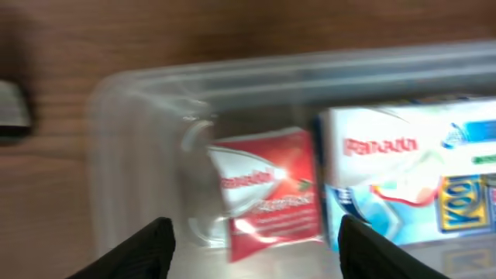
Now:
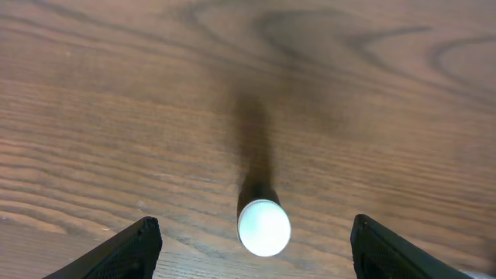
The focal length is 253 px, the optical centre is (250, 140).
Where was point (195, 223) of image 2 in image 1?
out of view
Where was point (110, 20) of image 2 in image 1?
out of view
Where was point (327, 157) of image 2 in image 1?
[86, 22]
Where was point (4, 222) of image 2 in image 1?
out of view
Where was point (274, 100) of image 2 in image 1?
out of view
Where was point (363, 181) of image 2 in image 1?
[140, 38]
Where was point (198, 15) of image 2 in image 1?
out of view
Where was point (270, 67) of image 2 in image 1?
out of view
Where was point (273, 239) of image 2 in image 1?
out of view
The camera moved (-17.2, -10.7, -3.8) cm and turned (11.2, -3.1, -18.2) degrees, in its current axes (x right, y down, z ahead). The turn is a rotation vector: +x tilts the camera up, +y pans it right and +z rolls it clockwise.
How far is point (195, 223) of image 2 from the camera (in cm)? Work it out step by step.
Same point in image 1: out of view, so can't triangulate
Depth: about 24.6 cm
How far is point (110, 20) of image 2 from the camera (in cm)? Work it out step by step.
Same point in image 1: out of view, so can't triangulate
Depth: about 28.4 cm
